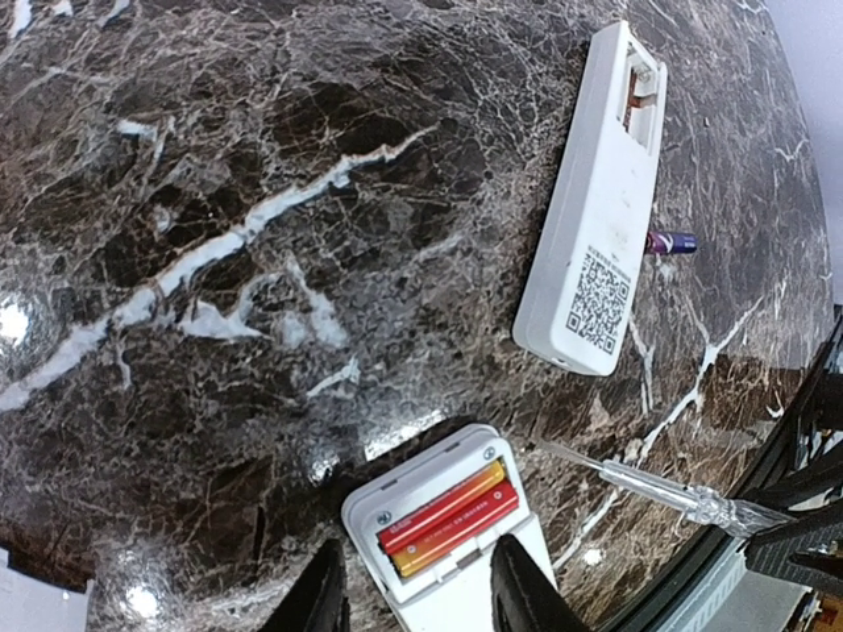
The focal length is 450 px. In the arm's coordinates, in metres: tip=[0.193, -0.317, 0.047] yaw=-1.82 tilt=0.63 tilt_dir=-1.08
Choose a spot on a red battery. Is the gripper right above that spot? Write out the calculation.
Red battery: pixel (408, 529)
Spot straight below the gripper: (381, 522)
Error right in the image ≈ 0.008 m
Error up in the image ≈ -0.004 m
Image right, in the arm's axes = (cos(yaw), sin(yaw)) = (cos(-1.82), sin(-1.82)) = (-0.247, -0.969)
Image up, in the arm's axes = (-sin(yaw), cos(yaw)) = (0.969, -0.247)
Move = error right × image right + error up × image up = 0.008 × (-0.247, -0.969) + (-0.004) × (0.969, -0.247) = (-0.006, -0.007) m
Target = tip + move = (0.193, -0.317) + (-0.006, -0.007) = (0.187, -0.324) m
Distance to move = √((-0.006)² + (-0.007)²) = 0.009 m
Lined up (within 0.02 m)? 0.009 < 0.02, so yes
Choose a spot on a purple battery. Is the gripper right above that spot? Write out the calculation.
Purple battery: pixel (660, 242)
Spot straight below the gripper: (381, 522)
Error right in the image ≈ 0.132 m
Error up in the image ≈ 0.083 m
Image right, in the arm's axes = (cos(yaw), sin(yaw)) = (cos(-1.82), sin(-1.82)) = (-0.247, -0.969)
Image up, in the arm's axes = (-sin(yaw), cos(yaw)) = (0.969, -0.247)
Move = error right × image right + error up × image up = 0.132 × (-0.247, -0.969) + 0.083 × (0.969, -0.247) = (0.048, -0.148) m
Target = tip + move = (0.193, -0.317) + (0.048, -0.148) = (0.241, -0.465) m
Distance to move = √(0.048² + (-0.148)²) = 0.156 m
Lined up (within 0.02 m)? 0.156 ≥ 0.02, so no
